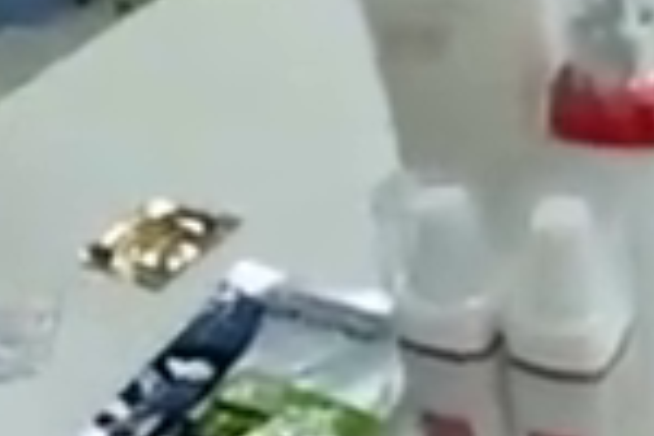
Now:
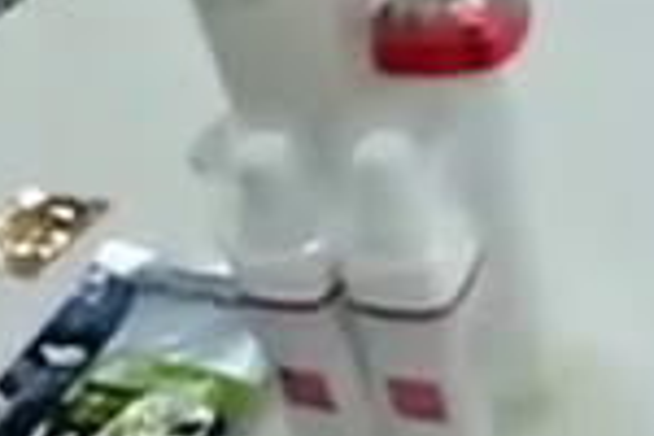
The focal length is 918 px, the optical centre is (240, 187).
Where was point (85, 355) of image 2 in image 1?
[212, 372]
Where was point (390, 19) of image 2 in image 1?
[569, 87]
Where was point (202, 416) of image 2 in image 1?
out of view
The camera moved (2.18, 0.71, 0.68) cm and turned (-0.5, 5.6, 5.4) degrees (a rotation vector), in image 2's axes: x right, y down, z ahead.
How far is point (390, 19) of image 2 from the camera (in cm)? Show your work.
In image 1: (569, 87)
Lens distortion: too large to triangulate
Depth by eye ≈ 22.0 cm
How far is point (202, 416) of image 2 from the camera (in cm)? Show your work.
In image 1: out of view, so can't triangulate
Depth by eye ≈ 30.7 cm
